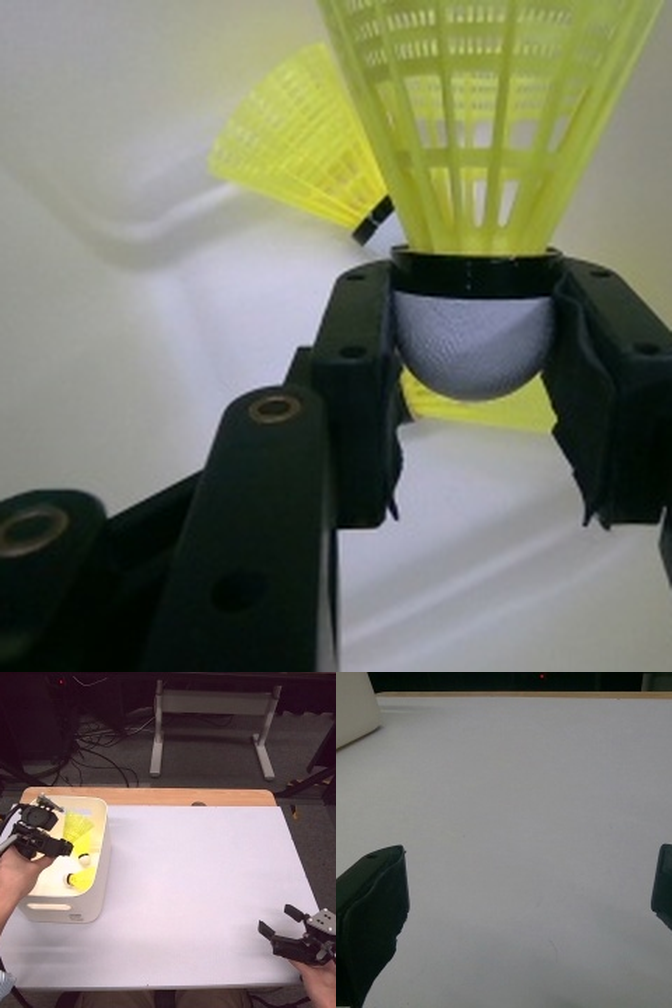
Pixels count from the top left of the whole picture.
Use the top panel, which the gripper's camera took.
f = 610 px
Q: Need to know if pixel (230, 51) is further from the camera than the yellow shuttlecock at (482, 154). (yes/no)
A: Yes.
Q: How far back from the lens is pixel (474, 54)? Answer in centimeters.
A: Around 8.6 centimeters.
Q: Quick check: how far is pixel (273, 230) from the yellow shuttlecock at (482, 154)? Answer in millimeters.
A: Around 178 millimeters.
